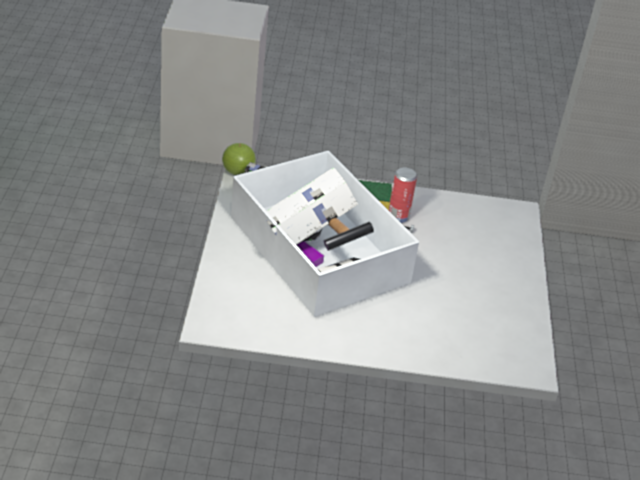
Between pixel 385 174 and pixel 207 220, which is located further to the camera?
pixel 385 174

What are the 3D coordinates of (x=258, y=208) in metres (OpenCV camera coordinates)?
(-0.138, -0.071, 2.553)

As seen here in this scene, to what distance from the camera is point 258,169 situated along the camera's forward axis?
2.73 m

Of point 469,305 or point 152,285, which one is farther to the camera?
point 152,285

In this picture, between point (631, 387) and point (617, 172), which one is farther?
point (617, 172)

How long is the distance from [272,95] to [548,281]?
137.8 centimetres

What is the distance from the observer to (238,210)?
104.32 inches

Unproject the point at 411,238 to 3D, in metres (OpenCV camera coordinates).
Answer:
(0.203, -0.003, 2.518)

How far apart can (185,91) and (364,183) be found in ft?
4.24

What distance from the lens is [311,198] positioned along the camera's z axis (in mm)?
2515

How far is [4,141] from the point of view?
4.06 m

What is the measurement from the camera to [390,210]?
107.66 inches

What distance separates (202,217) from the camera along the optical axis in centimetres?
383.7

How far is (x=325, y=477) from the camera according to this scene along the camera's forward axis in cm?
303.4

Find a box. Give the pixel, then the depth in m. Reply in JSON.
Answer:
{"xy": [312, 206], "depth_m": 2.506}

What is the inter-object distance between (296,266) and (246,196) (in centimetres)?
23.1

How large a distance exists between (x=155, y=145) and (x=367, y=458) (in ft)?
5.17

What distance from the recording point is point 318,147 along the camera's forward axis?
422.7 centimetres

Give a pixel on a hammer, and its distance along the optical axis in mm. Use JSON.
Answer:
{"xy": [346, 233], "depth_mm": 2460}
